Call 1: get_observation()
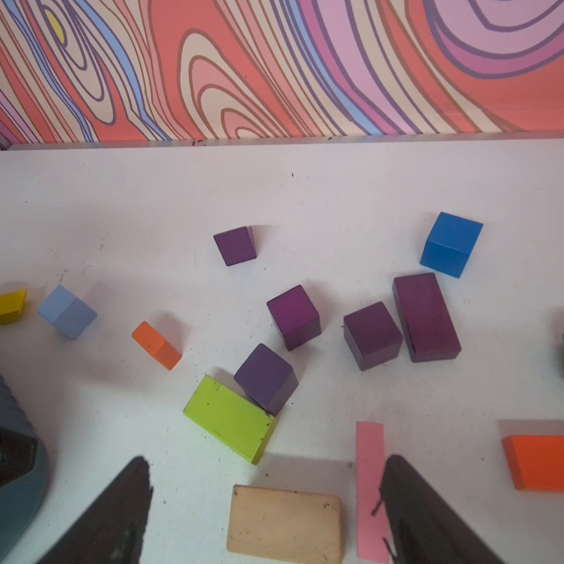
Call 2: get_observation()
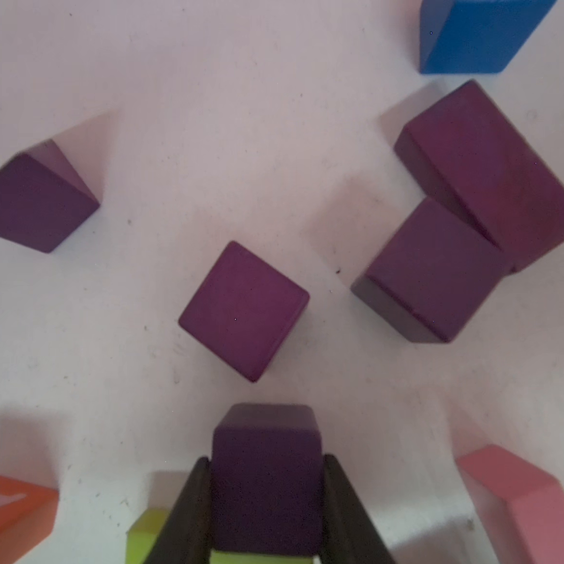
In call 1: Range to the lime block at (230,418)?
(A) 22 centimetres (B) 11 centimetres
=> A
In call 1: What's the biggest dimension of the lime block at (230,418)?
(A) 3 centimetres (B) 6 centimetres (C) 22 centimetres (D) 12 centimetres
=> B
